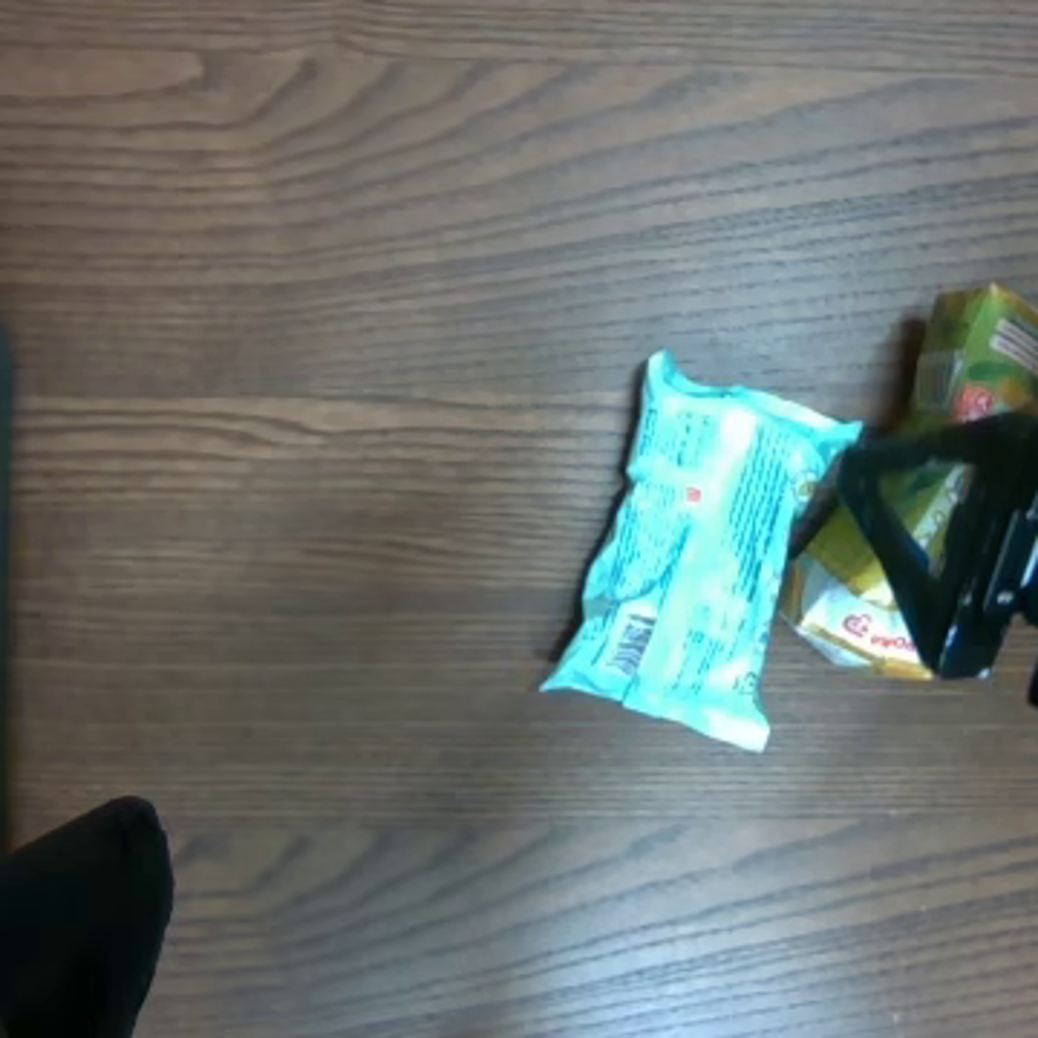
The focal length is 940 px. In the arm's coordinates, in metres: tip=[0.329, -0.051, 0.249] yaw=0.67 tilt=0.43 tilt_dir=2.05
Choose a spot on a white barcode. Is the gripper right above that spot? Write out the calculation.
White barcode: pixel (635, 632)
Where the gripper would land: (580, 594)
Gap right in the image ≈ 0.018 m
Gap up in the image ≈ -0.012 m
Image right, in the arm's axes = (cos(yaw), sin(yaw)) = (cos(0.67), sin(0.67)) = (0.784, 0.621)
Image up, in the arm's axes = (-sin(yaw), cos(yaw)) = (-0.621, 0.784)
Move = gap right * image right + gap up * image up = 0.018 * (0.784, 0.621) + (-0.012) * (-0.621, 0.784) = (0.022, 0.002) m
Goal = tip + move = (0.329, -0.051) + (0.022, 0.002) = (0.351, -0.049) m
Length of the move = sqrt(0.022^2 + 0.002^2) = 0.022 m
Lined up (within 0.02 m)? 0.022 >= 0.02, so no
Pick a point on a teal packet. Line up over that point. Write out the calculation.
Teal packet: pixel (733, 457)
Where the gripper would land: (580, 594)
Gap right in the image ≈ 0.053 m
Gap up in the image ≈ 0.050 m
Image right, in the arm's axes = (cos(yaw), sin(yaw)) = (cos(0.67), sin(0.67)) = (0.784, 0.621)
Image up, in the arm's axes = (-sin(yaw), cos(yaw)) = (-0.621, 0.784)
Move = gap right * image right + gap up * image up = 0.053 * (0.784, 0.621) + 0.050 * (-0.621, 0.784) = (0.011, 0.072) m
Goal = tip + move = (0.329, -0.051) + (0.011, 0.072) = (0.340, 0.021) m
Length of the move = sqrt(0.011^2 + 0.072^2) = 0.073 m
Lined up before the move (within 0.02 m)? 0.073 >= 0.02, so no
